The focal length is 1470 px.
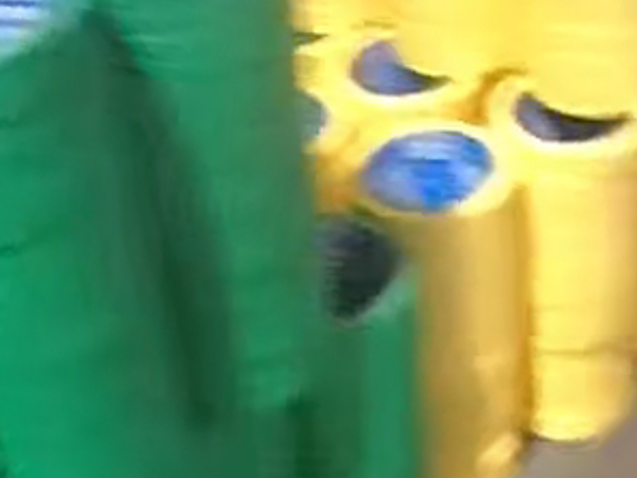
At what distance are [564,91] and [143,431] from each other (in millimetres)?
362

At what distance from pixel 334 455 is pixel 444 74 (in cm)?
26.6

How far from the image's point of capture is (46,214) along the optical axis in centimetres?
53.3

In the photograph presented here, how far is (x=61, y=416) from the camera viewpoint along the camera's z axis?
0.58m

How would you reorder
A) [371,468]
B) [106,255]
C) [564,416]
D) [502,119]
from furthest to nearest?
1. [564,416]
2. [502,119]
3. [371,468]
4. [106,255]

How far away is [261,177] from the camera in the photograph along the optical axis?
2.017 ft

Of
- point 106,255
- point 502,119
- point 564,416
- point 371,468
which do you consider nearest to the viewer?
point 106,255

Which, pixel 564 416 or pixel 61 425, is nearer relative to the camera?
pixel 61 425

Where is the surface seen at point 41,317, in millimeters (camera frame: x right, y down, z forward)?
(-105, 30, 557)

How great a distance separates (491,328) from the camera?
2.761ft

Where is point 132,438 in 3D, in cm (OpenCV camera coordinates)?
(-7.9, 8.4, 62.2)

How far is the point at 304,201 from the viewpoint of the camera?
647 millimetres

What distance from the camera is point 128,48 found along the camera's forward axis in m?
0.53

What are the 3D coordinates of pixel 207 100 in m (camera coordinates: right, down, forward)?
(-0.043, -0.054, 0.573)

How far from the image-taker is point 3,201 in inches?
20.40

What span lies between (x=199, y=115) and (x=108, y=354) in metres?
0.10

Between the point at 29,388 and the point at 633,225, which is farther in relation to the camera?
the point at 633,225

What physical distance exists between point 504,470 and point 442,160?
7.93 inches

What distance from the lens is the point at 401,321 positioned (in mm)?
726

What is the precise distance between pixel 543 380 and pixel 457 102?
0.18 metres

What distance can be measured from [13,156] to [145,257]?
0.09 meters

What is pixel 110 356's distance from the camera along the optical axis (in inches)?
23.18

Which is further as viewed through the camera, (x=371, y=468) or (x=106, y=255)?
(x=371, y=468)
